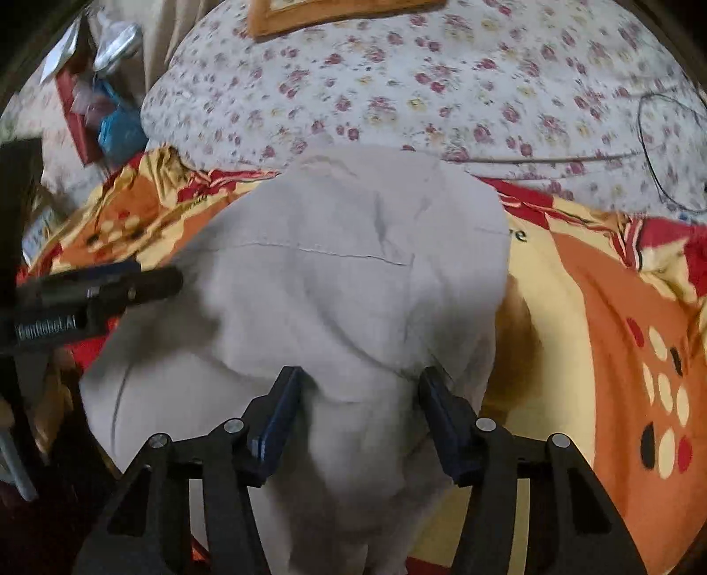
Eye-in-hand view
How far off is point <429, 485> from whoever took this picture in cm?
about 8.9 cm
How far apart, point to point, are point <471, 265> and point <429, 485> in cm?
about 10.2 cm
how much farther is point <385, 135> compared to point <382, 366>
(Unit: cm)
about 23.9 cm
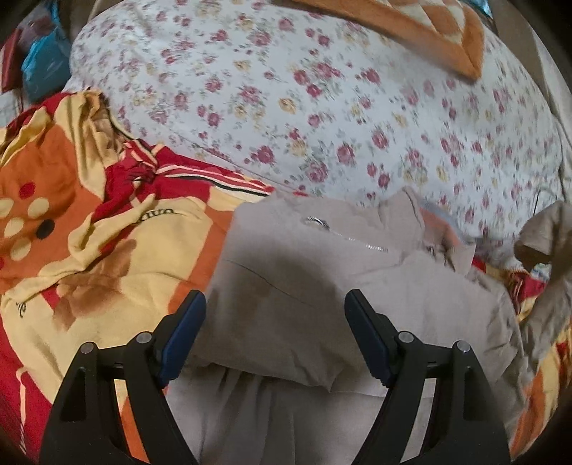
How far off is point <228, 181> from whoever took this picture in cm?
about 29.9 cm
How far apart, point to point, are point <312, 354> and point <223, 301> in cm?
about 7.3 cm
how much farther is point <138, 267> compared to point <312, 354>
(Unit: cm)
about 2.6 cm
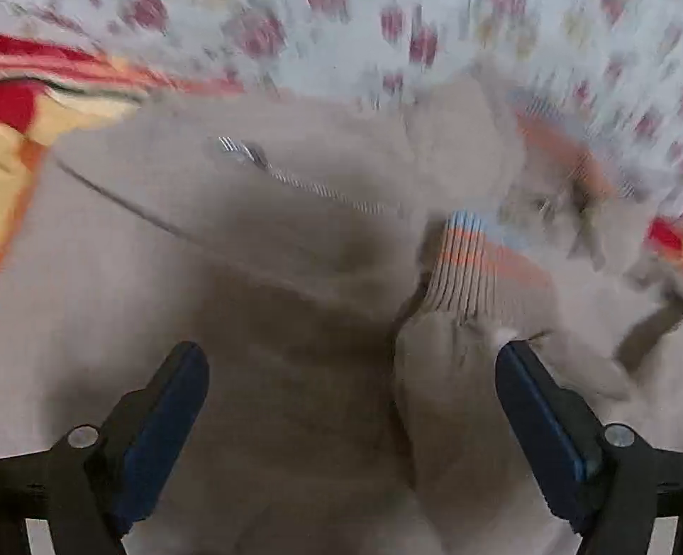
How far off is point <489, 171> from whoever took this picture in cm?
about 23.3 cm
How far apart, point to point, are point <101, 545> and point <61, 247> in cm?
about 13.5 cm
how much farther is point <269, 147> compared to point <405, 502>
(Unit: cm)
about 7.5 cm
